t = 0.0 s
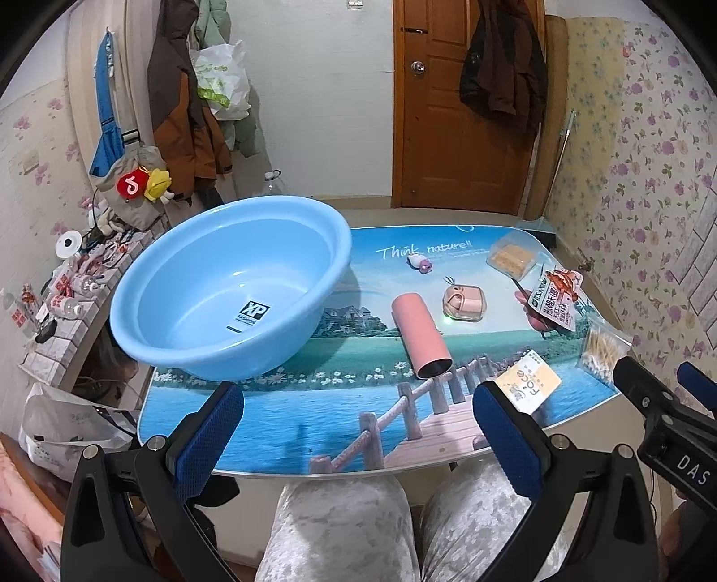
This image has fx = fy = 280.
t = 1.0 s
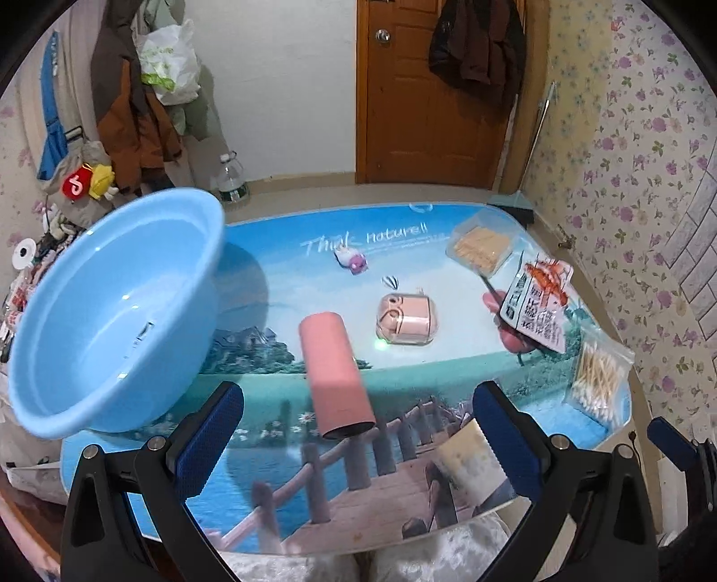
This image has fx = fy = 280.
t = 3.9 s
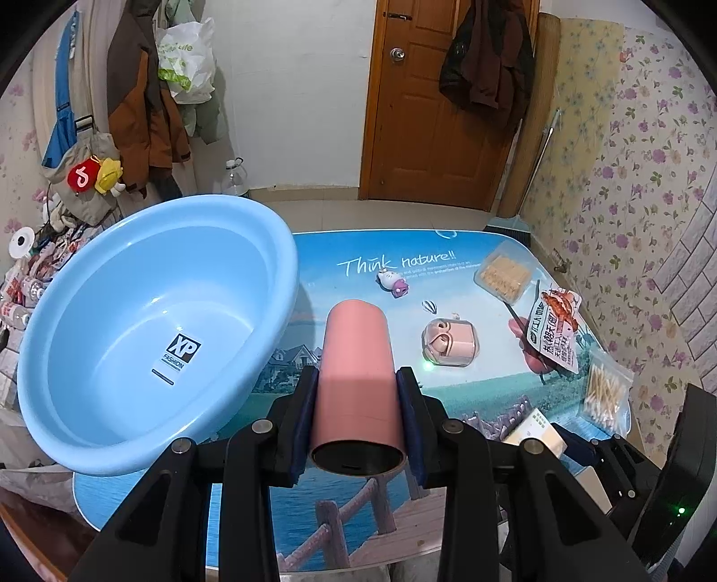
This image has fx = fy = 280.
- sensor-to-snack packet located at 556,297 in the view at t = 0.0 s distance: 31.1 centimetres
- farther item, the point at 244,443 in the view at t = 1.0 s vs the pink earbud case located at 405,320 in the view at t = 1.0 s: The pink earbud case located at 405,320 in the view at t = 1.0 s
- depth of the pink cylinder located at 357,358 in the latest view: 10.9 centimetres
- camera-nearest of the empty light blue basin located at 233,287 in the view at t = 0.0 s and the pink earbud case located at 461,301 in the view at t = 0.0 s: The pink earbud case
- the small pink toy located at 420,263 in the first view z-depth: 35.6 centimetres
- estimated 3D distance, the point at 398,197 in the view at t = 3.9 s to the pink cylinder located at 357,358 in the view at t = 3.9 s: 167.1 centimetres
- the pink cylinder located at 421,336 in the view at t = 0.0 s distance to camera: 24.8 centimetres
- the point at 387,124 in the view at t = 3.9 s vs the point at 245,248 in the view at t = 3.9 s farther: The point at 387,124 in the view at t = 3.9 s
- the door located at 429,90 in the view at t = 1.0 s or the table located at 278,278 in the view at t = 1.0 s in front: The table
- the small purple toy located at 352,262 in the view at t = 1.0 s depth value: 26.5 centimetres
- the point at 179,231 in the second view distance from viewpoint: 22.3 centimetres
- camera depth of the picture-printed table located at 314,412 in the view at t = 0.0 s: 22.7 centimetres
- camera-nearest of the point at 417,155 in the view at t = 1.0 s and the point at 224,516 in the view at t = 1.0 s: The point at 224,516 in the view at t = 1.0 s
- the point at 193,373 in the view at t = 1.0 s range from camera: 17.5 centimetres
